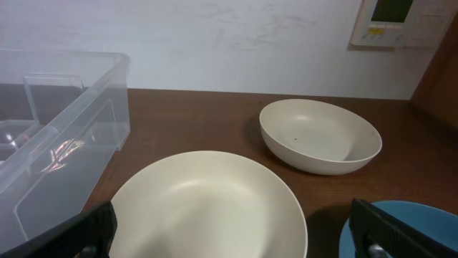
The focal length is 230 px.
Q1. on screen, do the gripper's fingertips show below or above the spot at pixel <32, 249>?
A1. In the photo, the gripper's fingertips are above the spot at pixel <32, 249>.

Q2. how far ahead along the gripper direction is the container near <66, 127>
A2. Estimated 0.132 meters.

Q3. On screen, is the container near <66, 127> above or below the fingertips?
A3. In the picture, the container near <66, 127> is above the fingertips.

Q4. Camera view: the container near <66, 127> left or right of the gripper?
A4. I'd say left.

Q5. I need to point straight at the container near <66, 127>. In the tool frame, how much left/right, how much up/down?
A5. The gripper should go 0.158 meters left and 0.022 meters down.

